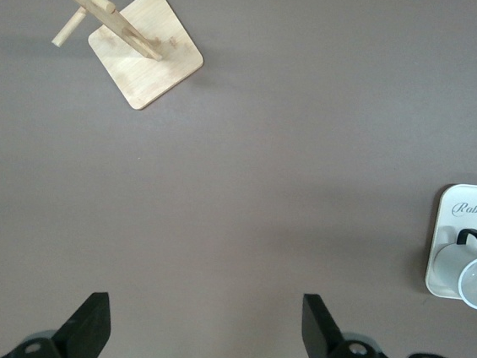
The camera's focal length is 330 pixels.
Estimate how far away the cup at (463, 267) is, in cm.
58.7
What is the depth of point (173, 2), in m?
0.588
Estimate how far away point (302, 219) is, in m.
0.629
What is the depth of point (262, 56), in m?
0.592
